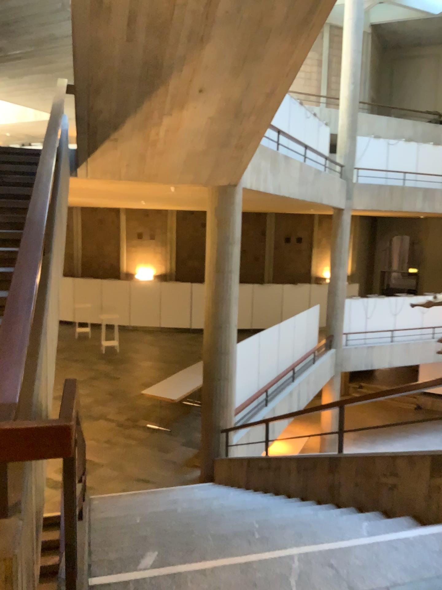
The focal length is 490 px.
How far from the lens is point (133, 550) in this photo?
107 inches

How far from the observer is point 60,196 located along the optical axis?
3.87 metres

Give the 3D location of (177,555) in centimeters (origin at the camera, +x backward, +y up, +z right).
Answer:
(-248, -134, -22)

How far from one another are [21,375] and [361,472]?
2.69m

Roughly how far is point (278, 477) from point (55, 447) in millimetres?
3555

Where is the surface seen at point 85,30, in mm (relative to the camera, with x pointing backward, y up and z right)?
(-4469, 2347, -1226)

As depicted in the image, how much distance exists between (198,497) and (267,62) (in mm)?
4198

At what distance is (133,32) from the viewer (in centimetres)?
455

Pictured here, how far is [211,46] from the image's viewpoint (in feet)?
15.6

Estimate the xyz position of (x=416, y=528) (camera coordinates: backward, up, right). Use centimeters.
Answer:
(-273, -133, 109)

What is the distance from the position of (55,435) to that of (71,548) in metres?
0.54

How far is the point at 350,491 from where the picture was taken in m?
3.69

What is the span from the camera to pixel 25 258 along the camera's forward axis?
2.50m

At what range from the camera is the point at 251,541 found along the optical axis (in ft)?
8.56

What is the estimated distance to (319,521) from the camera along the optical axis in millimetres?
3061

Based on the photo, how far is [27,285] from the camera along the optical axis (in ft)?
7.67
